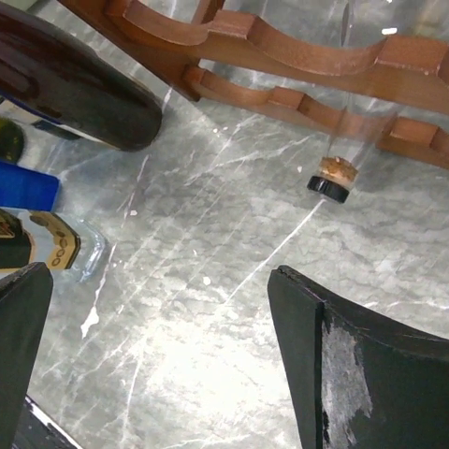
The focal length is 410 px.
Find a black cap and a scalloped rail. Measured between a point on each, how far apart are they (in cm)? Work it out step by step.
Black cap: pixel (331, 189), depth ≈ 27.7 cm
Scalloped rail: pixel (416, 139), depth ≈ 27.3 cm
Difference across the image ≈ 6.5 cm
Depth difference = 27.7 − 27.3 = 0.4 cm
Distance = √(difference across the image² + depth difference²) = √(6.5² + 0.4²) = 6.5 cm
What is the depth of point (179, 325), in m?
0.39
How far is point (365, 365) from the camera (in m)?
0.07
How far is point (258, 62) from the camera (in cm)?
24.0
